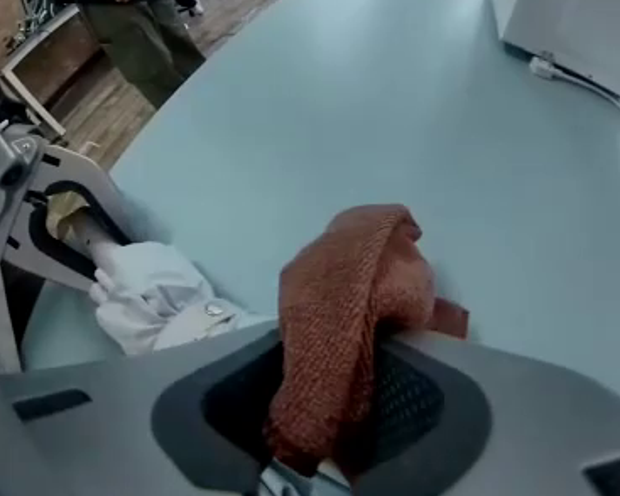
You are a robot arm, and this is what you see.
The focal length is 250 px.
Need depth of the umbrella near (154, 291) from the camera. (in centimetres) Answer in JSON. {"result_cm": 13.9}
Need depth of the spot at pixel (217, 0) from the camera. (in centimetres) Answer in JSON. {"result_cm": 216.4}
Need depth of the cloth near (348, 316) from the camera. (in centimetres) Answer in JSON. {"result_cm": 8.6}
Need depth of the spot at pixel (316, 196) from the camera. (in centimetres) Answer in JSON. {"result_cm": 21.7}
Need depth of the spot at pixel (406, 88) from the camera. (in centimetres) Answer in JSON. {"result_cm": 24.9}
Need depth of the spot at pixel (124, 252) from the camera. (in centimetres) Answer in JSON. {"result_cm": 15.7}
